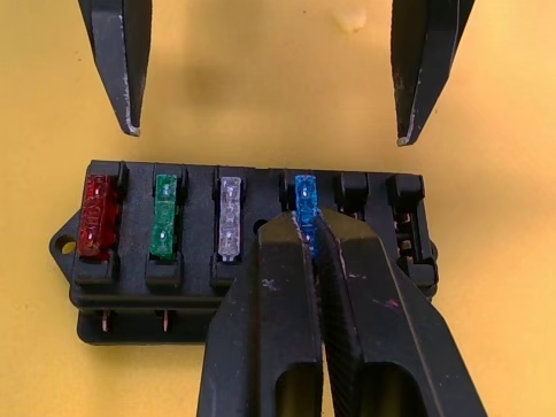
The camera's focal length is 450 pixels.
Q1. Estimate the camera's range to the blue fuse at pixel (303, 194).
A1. It's 4.6 inches away.

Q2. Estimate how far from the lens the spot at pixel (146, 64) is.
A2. 4.8 inches, roughly.

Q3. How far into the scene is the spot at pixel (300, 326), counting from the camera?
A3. About 2.5 inches.

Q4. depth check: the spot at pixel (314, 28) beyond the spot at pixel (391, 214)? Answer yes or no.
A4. yes

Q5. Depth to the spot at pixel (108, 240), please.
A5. I'd estimate 4.6 inches.

